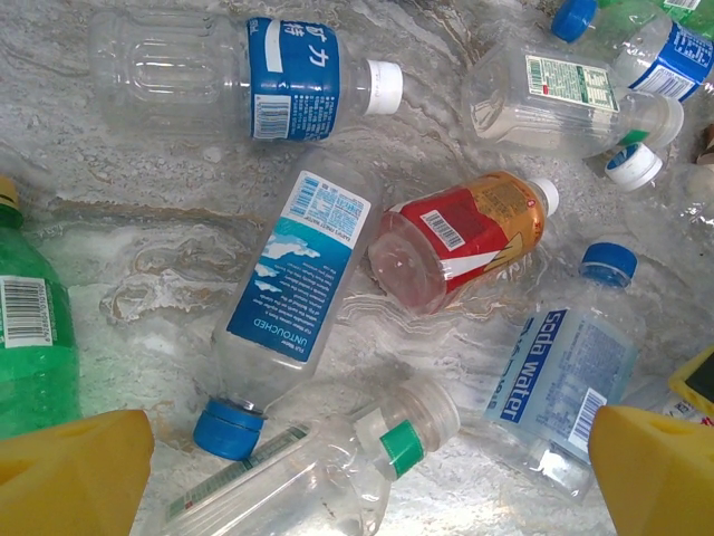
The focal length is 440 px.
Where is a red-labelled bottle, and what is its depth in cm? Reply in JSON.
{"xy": [442, 239], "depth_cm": 22.3}
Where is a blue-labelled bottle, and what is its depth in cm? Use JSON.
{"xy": [271, 332], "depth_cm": 20.3}
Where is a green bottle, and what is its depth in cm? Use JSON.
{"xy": [38, 348], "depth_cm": 17.9}
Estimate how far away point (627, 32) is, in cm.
32.0
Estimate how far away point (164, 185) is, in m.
0.254
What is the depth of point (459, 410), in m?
0.283
